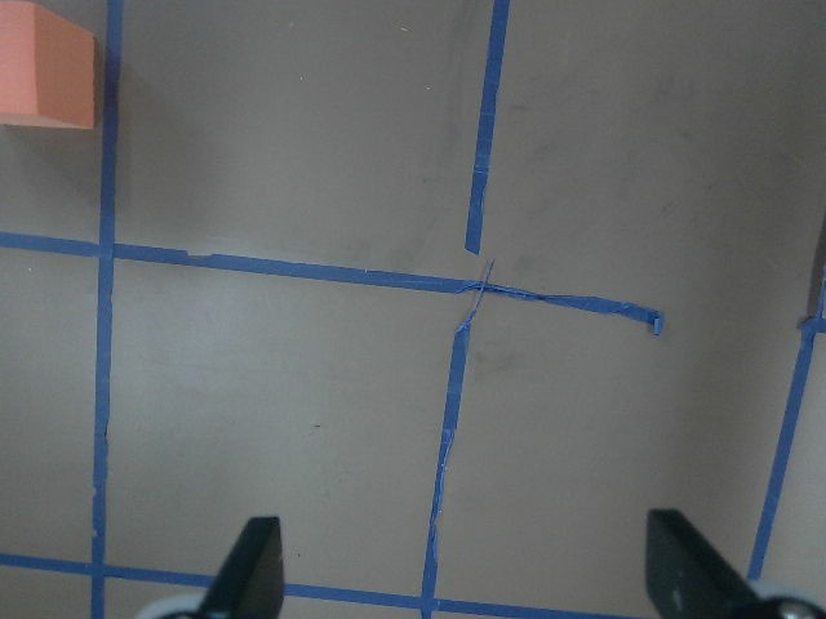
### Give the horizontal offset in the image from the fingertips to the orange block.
left: 223 mm

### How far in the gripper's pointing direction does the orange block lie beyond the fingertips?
roughly 196 mm

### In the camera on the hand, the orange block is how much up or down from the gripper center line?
up: 188 mm

